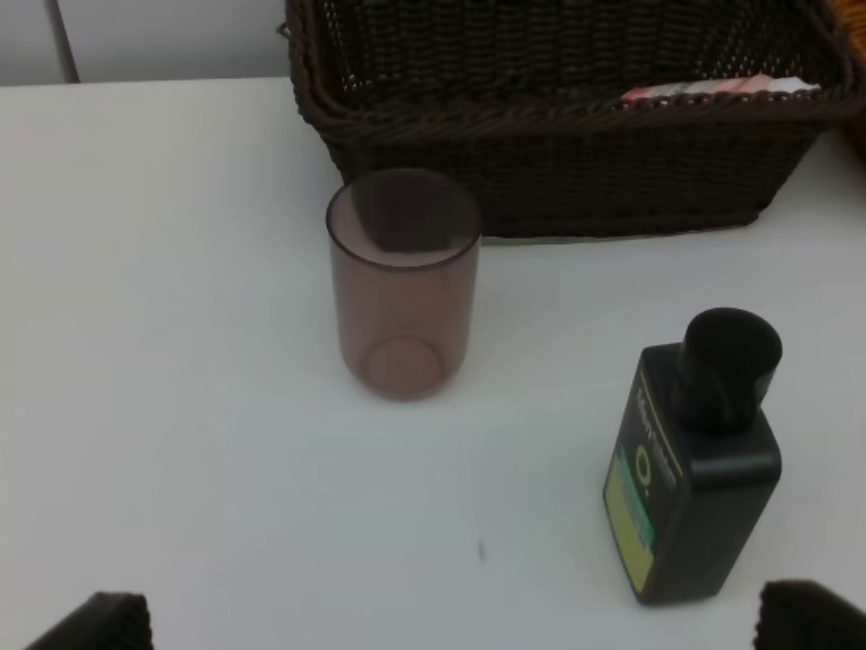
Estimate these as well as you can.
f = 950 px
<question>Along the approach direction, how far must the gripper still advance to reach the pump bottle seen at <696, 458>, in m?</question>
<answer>0.194 m</answer>
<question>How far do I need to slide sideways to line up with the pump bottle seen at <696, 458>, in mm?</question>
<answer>92 mm right</answer>
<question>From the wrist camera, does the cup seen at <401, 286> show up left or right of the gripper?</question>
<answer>left</answer>
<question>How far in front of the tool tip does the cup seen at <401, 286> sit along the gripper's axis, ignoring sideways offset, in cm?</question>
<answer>28.7 cm</answer>
